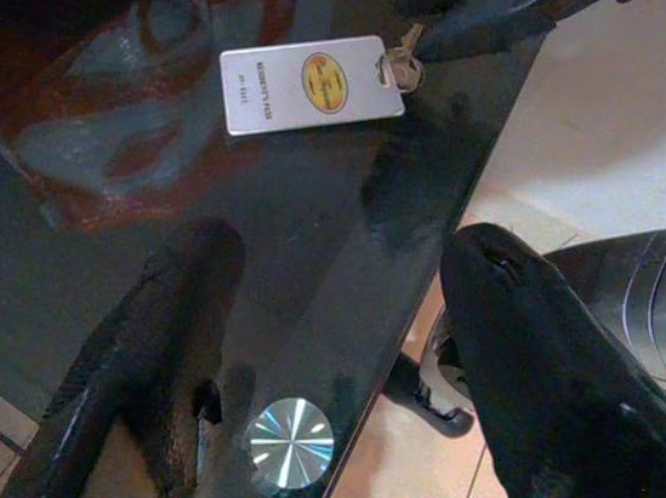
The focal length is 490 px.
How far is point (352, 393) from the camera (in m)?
0.20
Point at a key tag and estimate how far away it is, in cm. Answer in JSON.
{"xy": [288, 86], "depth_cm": 24.8}
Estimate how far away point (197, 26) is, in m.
0.27
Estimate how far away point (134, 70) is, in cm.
25.0
